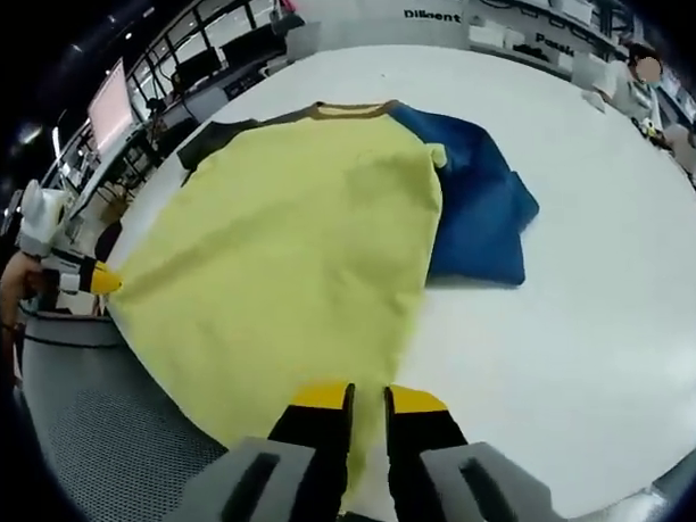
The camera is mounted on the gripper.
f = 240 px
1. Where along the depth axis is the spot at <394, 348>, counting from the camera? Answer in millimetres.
127 mm.
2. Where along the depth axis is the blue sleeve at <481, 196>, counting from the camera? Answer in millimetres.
144 mm.
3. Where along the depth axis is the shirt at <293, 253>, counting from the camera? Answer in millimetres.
176 mm.
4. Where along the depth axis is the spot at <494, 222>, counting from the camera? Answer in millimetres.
139 mm.
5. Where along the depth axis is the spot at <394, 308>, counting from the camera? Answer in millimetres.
137 mm.
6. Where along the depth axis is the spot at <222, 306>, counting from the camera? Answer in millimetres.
169 mm.
